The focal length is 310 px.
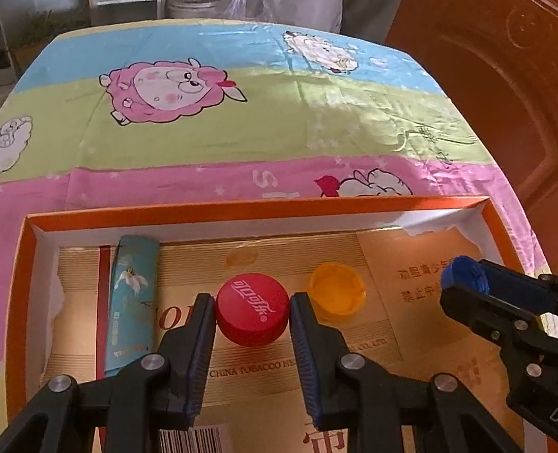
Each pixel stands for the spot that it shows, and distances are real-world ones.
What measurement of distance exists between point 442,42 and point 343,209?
71.8 centimetres

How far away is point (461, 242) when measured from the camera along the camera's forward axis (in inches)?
8.14

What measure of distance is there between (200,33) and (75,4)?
1511 mm

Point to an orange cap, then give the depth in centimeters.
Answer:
(337, 289), 15.9 centimeters

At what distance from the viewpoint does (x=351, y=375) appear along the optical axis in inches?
2.96

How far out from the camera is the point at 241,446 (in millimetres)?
111

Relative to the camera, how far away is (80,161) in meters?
0.180

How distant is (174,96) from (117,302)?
18.2 centimetres

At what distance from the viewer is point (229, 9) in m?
0.885

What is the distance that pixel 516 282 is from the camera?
135mm

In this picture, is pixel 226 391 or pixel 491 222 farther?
pixel 491 222

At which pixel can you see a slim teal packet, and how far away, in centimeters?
(131,304), 12.6 centimeters

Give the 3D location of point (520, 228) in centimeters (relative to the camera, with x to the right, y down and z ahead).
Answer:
(25.1, 0.3, 25.2)

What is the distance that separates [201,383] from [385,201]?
0.140 meters

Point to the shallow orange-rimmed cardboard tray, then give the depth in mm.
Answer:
(257,206), 153 mm

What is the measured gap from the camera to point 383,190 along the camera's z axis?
0.224 m

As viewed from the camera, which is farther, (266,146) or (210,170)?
(266,146)

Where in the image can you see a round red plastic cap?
(252, 310)

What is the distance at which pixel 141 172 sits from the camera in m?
0.186

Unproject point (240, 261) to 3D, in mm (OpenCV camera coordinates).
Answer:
(-20, 18, 165)

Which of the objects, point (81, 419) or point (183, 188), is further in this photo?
point (183, 188)
